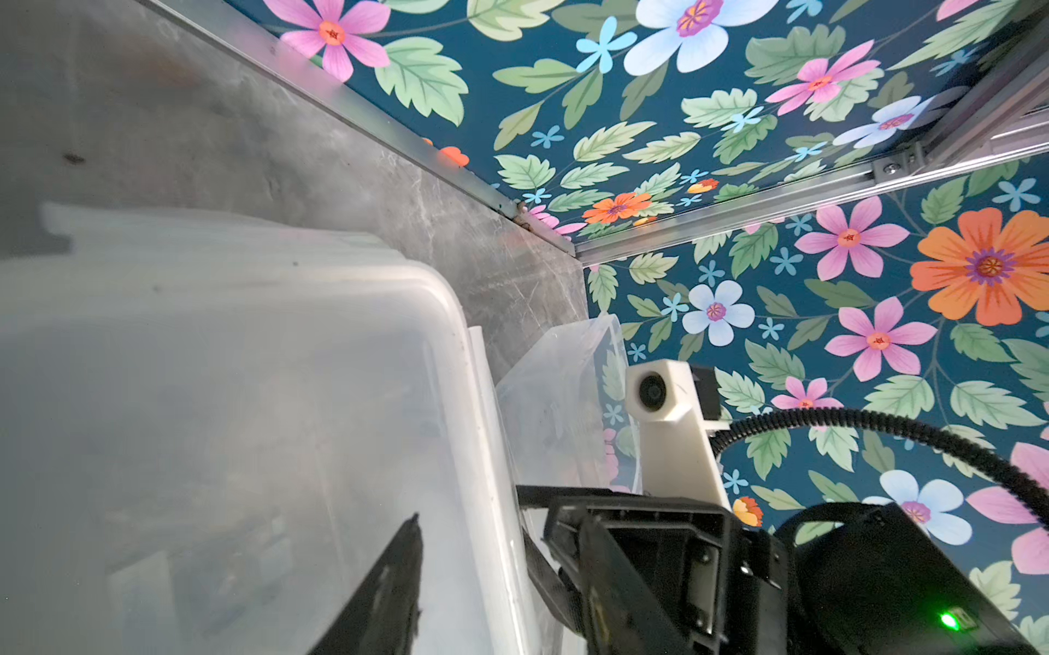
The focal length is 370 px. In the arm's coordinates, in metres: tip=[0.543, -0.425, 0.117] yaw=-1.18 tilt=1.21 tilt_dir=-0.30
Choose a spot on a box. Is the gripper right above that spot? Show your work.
Box: pixel (226, 397)
Where the gripper would land: (300, 515)
Offset right in the picture ≈ -0.033 m
Offset up in the picture ≈ 0.037 m
Picture right, in the arm's axes = (cos(yaw), sin(yaw)) = (cos(-1.18), sin(-1.18)) = (0.381, -0.925)
Picture up, in the arm's axes = (-sin(yaw), cos(yaw)) = (0.925, 0.381)
Move = offset right · picture right + offset up · picture up = -0.033 · (0.381, -0.925) + 0.037 · (0.925, 0.381) = (0.022, 0.045) m
New position = tip + move = (0.543, -0.425) + (0.022, 0.045) = (0.565, -0.380) m
Distance to move = √(0.022² + 0.045²) = 0.050 m
Lined up (within 0.02 m)? 0.050 ≥ 0.02, so no
